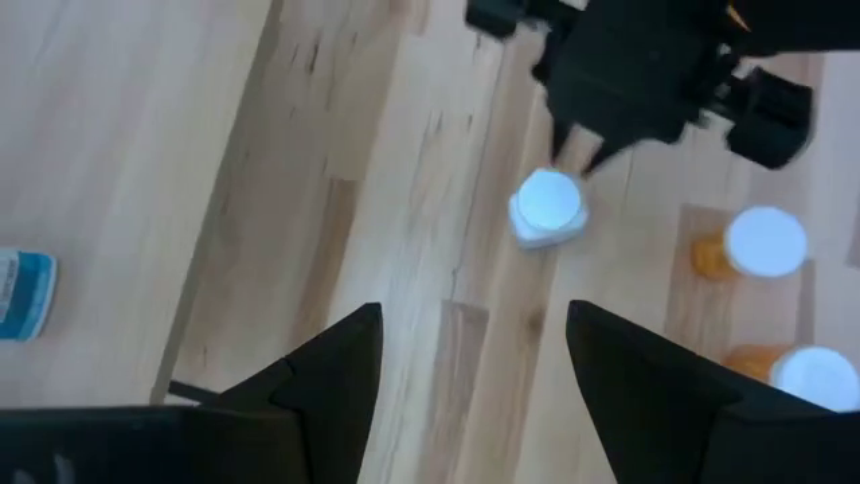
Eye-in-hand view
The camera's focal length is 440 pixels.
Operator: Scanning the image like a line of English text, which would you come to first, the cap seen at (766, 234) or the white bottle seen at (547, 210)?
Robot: the white bottle
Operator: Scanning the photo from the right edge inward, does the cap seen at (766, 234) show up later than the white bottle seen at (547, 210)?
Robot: no
